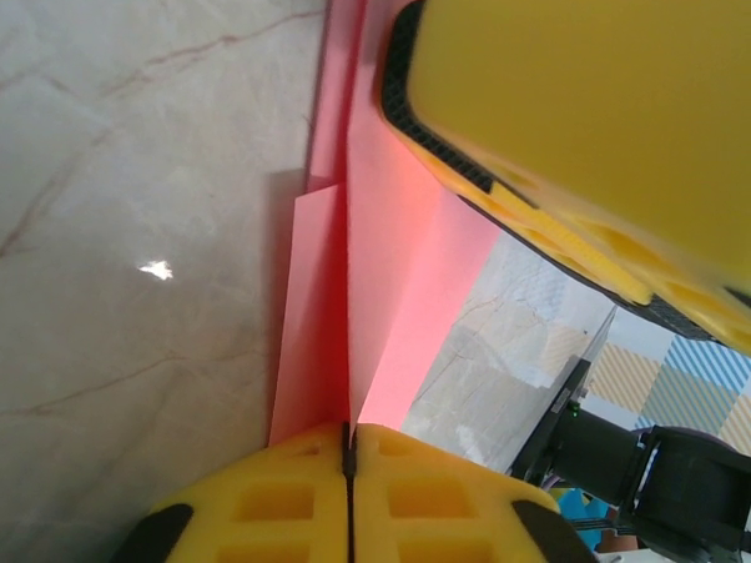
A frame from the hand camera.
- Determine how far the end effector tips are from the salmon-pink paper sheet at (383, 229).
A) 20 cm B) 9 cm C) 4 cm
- C
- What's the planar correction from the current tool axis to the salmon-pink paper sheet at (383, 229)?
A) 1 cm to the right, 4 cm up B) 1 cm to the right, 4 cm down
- A
